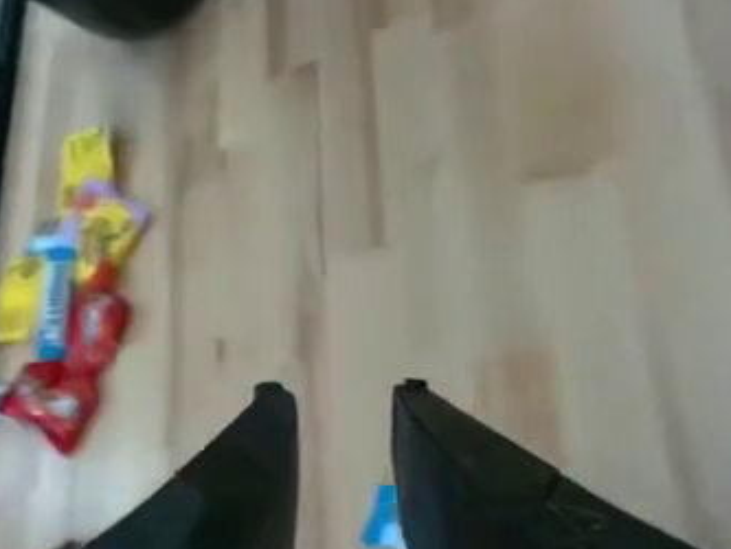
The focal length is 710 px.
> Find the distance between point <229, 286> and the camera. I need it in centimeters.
48.7 cm.
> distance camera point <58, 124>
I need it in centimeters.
64.4 cm.
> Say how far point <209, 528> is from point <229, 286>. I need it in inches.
17.1 in.
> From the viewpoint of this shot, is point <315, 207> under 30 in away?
Yep.
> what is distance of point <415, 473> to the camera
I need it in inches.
3.6 in.
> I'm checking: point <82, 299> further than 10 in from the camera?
Yep.
